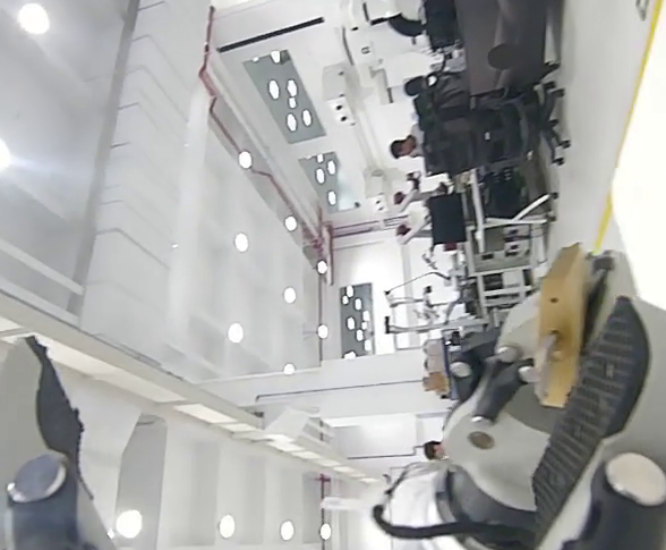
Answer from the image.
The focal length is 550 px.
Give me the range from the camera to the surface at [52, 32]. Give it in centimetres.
476.7 centimetres
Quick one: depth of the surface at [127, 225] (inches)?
186.9 inches
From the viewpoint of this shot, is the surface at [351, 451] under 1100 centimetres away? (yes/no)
yes
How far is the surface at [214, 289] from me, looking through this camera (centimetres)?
687.0 centimetres
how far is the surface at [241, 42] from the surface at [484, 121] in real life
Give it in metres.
3.915 metres
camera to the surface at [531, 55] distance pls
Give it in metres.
3.958 metres
